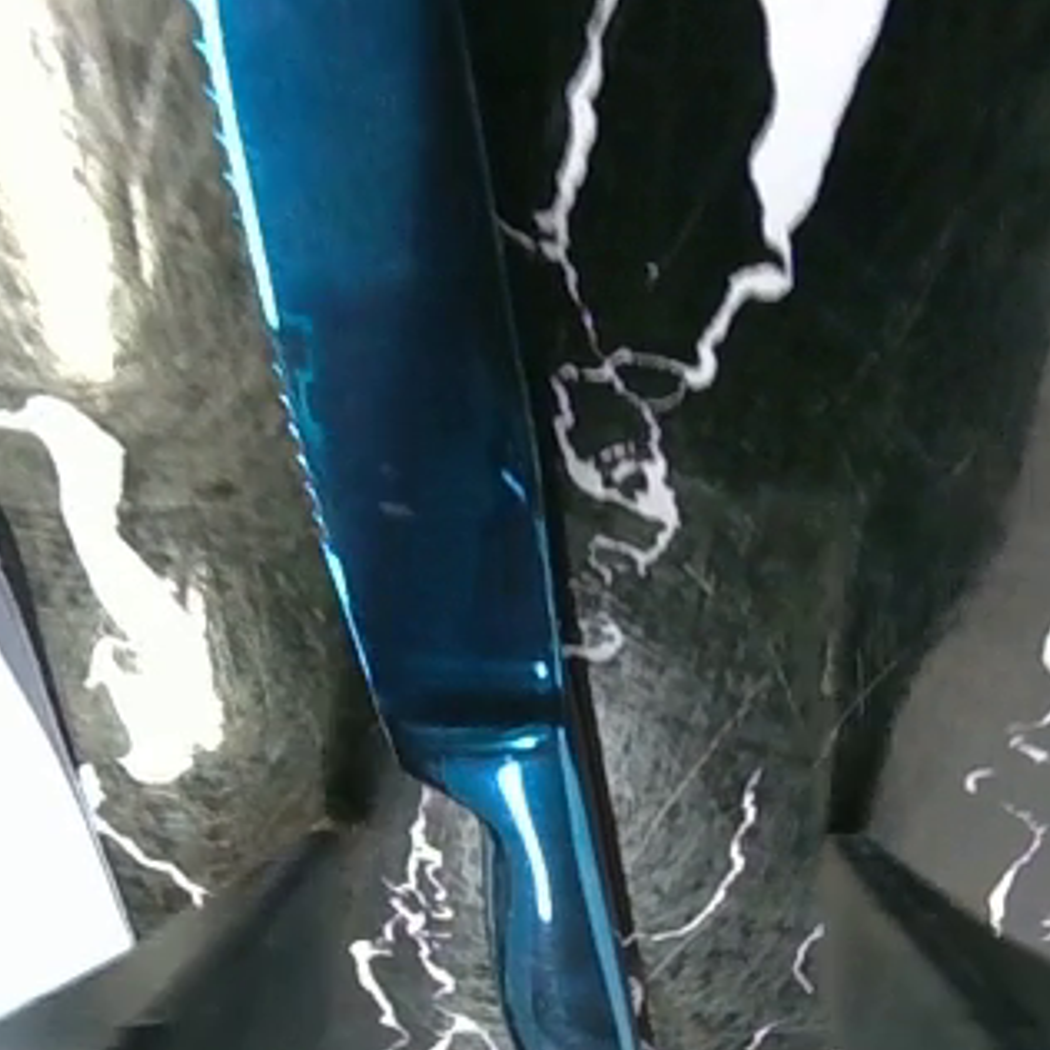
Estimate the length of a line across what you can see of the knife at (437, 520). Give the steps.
Physical span ≈ 1.9 cm
Opposite edges: (324, 542), (543, 501)
Span in pixels = √((543 - 324)² + (542 - 501)²) = 223 px
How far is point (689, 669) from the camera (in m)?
0.13
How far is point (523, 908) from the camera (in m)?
0.15
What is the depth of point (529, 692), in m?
0.13
